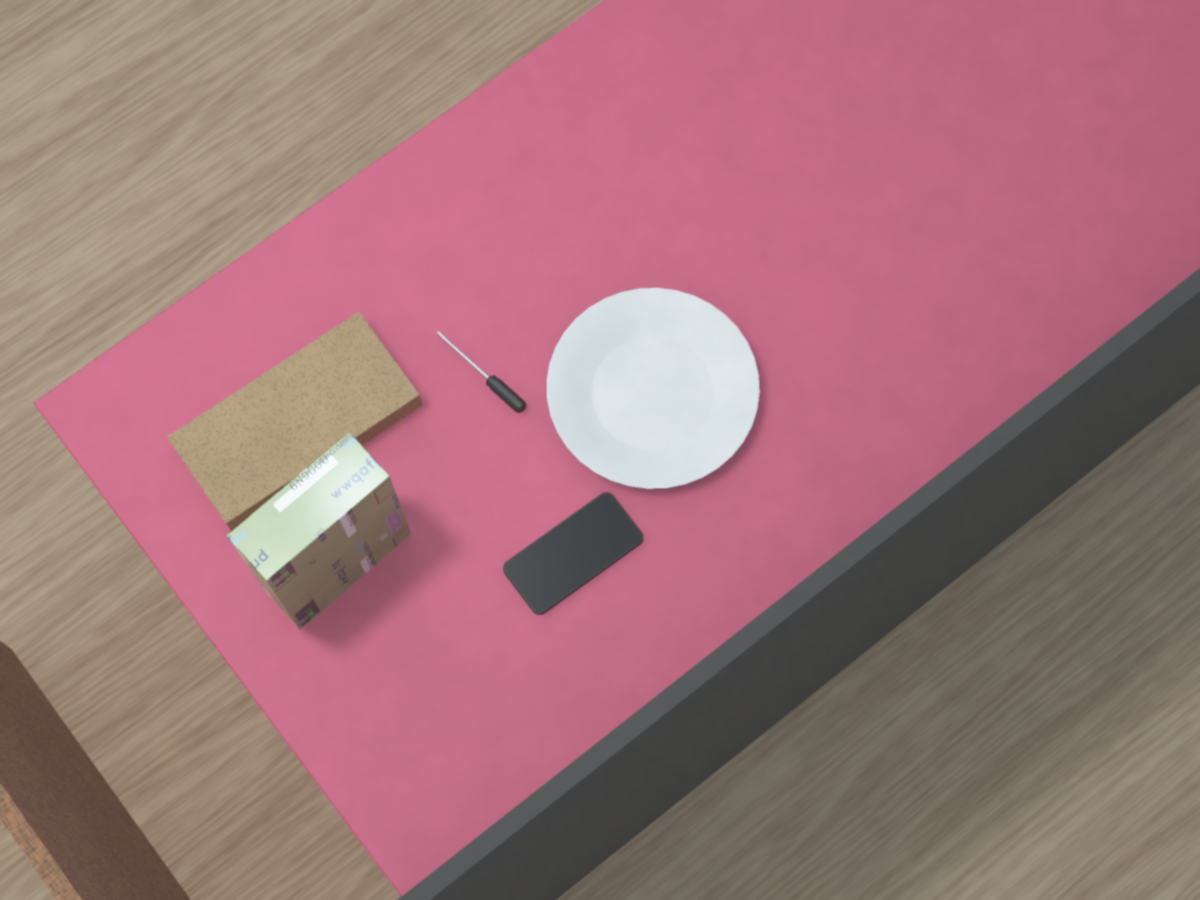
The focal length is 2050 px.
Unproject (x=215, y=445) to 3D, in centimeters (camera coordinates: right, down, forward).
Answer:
(-42.8, -0.5, 228.7)

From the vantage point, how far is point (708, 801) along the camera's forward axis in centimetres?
285.3

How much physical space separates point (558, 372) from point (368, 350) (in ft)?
0.709

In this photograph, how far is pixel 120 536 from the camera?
9.775ft

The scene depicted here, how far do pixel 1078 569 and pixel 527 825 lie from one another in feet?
3.900

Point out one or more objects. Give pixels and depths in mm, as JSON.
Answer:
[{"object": "phone", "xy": [573, 553], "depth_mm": 2274}, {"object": "plate", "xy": [653, 388], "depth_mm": 2337}]

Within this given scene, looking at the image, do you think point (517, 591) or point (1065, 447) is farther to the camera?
point (1065, 447)

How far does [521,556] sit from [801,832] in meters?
0.788

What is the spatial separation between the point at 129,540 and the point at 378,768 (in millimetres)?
910

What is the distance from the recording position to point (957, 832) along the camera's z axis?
283.6 cm

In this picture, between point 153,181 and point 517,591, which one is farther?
point 153,181

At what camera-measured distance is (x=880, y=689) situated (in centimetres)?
289.8

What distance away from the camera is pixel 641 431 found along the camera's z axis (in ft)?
7.615

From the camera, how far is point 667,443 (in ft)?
7.600

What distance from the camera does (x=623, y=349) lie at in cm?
235.2

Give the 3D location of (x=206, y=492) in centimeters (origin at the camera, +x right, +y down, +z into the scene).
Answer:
(-43.5, 4.7, 227.0)

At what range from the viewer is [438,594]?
7.448 ft

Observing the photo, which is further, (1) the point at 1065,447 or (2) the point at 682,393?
(1) the point at 1065,447
